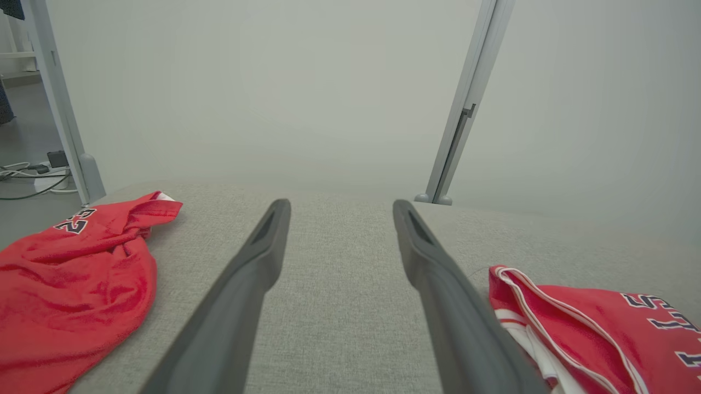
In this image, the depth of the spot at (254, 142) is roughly 726 millimeters.
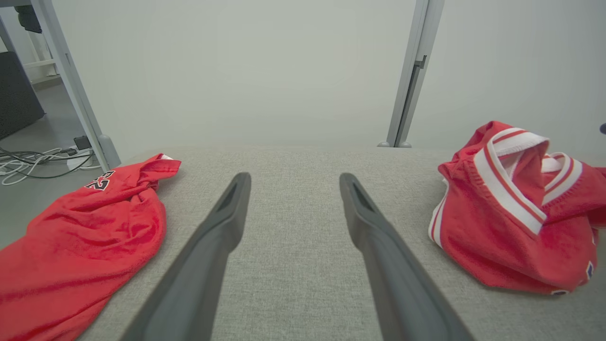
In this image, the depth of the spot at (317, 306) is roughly 195 millimeters.
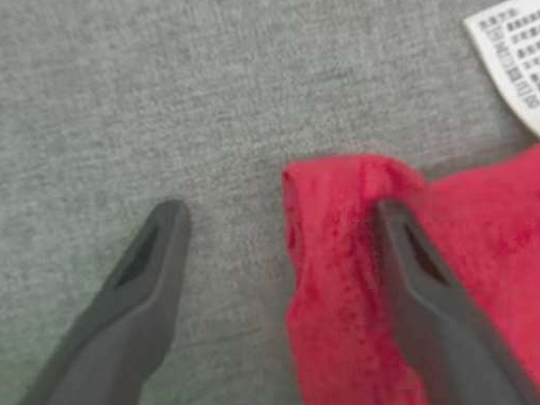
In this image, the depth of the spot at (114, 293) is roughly 82 millimeters.
